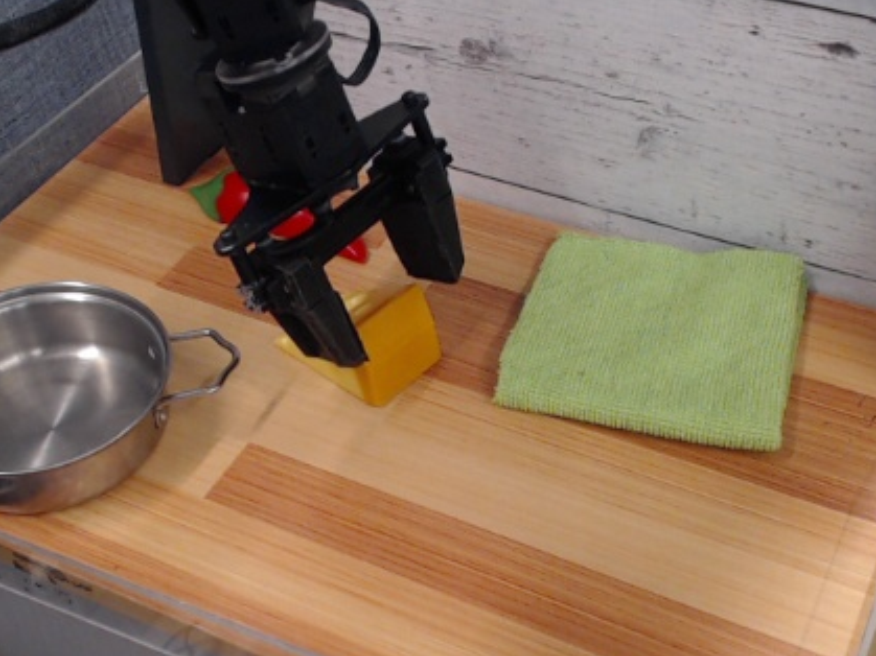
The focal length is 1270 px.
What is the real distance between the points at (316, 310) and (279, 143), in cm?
5.8
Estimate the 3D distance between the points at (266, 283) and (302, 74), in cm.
7.0
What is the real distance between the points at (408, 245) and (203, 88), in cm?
10.0
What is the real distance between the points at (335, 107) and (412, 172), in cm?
4.3
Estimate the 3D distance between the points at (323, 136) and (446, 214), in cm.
6.4
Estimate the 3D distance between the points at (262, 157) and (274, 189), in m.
0.012
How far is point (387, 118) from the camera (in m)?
0.461
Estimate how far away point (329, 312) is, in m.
0.444
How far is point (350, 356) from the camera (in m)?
0.457
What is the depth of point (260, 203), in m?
0.439
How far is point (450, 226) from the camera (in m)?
0.478
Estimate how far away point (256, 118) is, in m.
0.429
